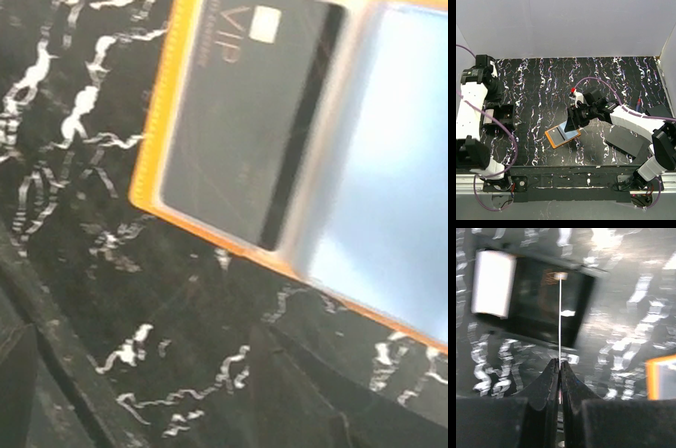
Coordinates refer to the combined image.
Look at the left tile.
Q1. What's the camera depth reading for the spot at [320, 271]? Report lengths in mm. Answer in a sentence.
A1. That's 224 mm.

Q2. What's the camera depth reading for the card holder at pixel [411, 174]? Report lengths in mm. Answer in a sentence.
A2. That's 202 mm.

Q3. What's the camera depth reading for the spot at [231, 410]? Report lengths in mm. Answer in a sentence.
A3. That's 271 mm.

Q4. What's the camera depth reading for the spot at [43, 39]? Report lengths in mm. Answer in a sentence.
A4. That's 297 mm.

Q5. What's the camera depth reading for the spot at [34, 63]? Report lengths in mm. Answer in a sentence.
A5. That's 302 mm.

